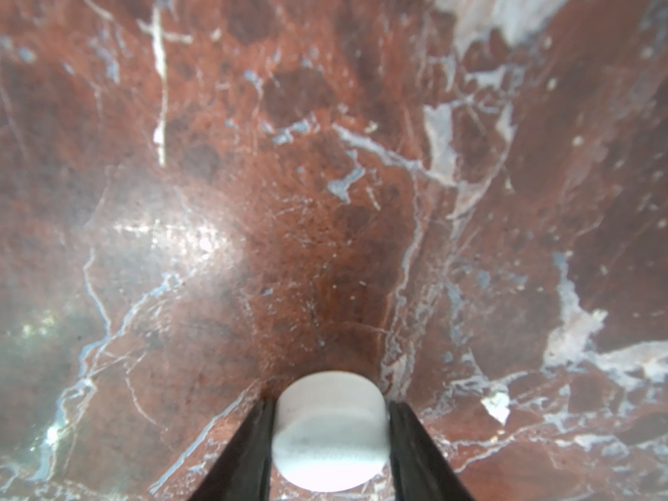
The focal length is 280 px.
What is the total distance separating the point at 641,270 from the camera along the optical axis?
84mm

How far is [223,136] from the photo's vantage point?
2.45 inches

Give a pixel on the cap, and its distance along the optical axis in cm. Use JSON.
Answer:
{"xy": [327, 451], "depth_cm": 8.4}

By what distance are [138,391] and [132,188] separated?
6.3cm

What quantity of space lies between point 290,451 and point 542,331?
86mm

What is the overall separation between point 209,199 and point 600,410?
5.98 inches

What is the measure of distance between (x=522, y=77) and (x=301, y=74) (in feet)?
0.16

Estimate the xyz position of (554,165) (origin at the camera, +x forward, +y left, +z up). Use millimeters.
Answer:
(70, -54, 19)

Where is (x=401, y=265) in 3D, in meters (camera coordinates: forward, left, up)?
(0.078, -0.018, -0.004)

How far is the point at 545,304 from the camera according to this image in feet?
0.28

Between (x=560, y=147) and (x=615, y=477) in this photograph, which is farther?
(x=615, y=477)

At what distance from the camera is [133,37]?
0.178ft

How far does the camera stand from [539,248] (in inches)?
3.10

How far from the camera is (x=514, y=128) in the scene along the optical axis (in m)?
0.07

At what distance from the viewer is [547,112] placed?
6.5 cm

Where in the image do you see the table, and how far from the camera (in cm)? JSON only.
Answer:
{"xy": [327, 217], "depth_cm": 7.1}

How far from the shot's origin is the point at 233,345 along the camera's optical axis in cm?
8.5

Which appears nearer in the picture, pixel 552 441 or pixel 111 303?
pixel 111 303

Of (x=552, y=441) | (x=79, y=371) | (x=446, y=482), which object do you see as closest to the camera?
(x=446, y=482)
